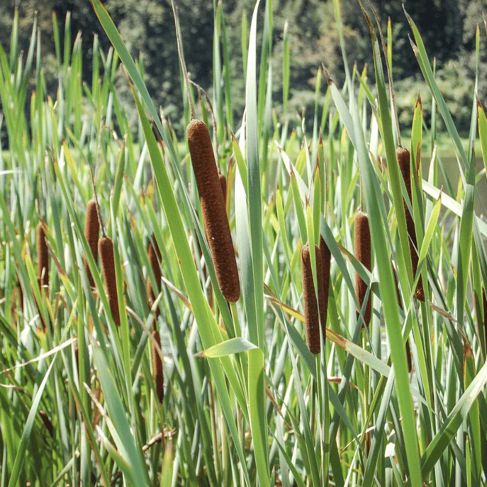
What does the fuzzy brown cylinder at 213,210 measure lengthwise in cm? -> Roughly 16.8 centimeters.
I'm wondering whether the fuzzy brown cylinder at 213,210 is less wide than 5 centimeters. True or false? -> True.
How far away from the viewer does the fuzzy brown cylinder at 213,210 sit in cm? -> Roughly 76.3 centimeters.
